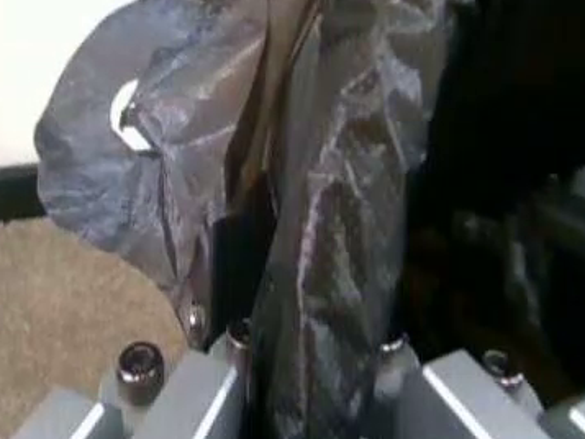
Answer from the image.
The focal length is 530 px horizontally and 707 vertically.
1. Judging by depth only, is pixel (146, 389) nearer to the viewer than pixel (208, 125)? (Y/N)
Y.
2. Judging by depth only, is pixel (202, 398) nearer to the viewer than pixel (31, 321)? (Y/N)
Y.
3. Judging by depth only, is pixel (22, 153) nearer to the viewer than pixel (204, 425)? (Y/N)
N.
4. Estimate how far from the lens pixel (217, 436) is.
8 centimeters.
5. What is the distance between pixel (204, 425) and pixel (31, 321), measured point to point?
44 centimeters.
